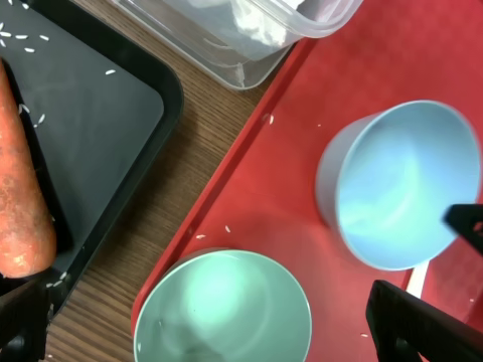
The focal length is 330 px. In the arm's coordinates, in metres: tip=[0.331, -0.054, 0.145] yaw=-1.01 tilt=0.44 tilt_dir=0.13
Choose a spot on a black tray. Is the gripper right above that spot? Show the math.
Black tray: pixel (98, 140)
Spot straight below the gripper: (170, 212)
Error right in the picture ≈ -0.052 m
Error up in the picture ≈ 0.054 m
Picture right, in the arm's axes = (cos(yaw), sin(yaw)) = (cos(-1.01), sin(-1.01)) = (0.532, -0.847)
Picture up, in the arm's axes = (-sin(yaw), cos(yaw)) = (0.847, 0.532)
Move = error right × picture right + error up × picture up = -0.052 × (0.532, -0.847) + 0.054 × (0.847, 0.532) = (0.018, 0.073) m
Goal = tip + move = (0.331, -0.054) + (0.018, 0.073) = (0.349, 0.019) m
Distance to move = √(0.018² + 0.073²) = 0.075 m
Lined up (within 0.02 m)? 0.075 ≥ 0.02, so no
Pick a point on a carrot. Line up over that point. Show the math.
Carrot: pixel (22, 236)
Spot straight below the gripper: (170, 212)
Error right in the picture ≈ -0.092 m
Error up in the picture ≈ -0.008 m
Picture right, in the arm's axes = (cos(yaw), sin(yaw)) = (cos(-1.01), sin(-1.01)) = (0.532, -0.847)
Picture up, in the arm's axes = (-sin(yaw), cos(yaw)) = (0.847, 0.532)
Move = error right × picture right + error up × picture up = -0.092 × (0.532, -0.847) + (-0.008) × (0.847, 0.532) = (-0.056, 0.074) m
Goal = tip + move = (0.331, -0.054) + (-0.056, 0.074) = (0.275, 0.020) m
Distance to move = √((-0.056)² + 0.074²) = 0.093 m
Already lined up (within 0.02 m)? 0.093 ≥ 0.02, so no
